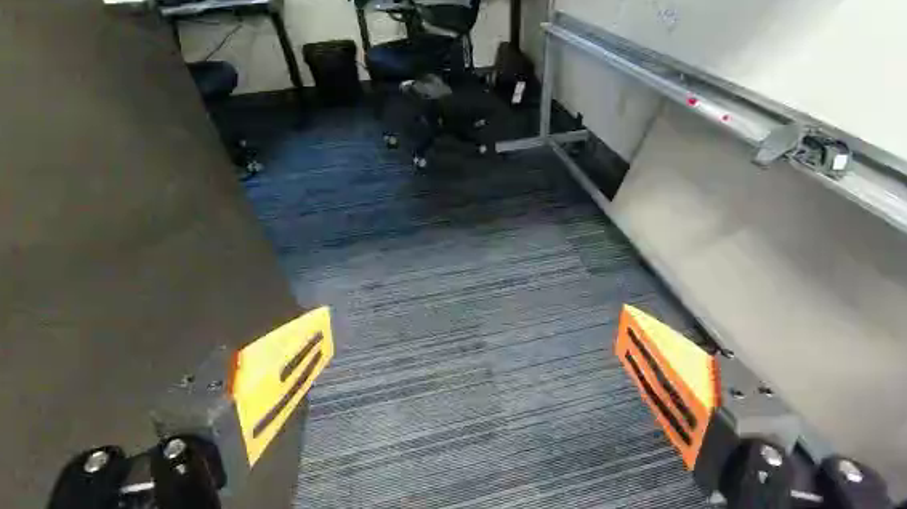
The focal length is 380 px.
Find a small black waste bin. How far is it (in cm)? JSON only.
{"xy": [329, 58], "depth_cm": 267.4}
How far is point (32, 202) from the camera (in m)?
0.383
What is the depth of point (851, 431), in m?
0.833
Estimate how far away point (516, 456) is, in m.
0.950
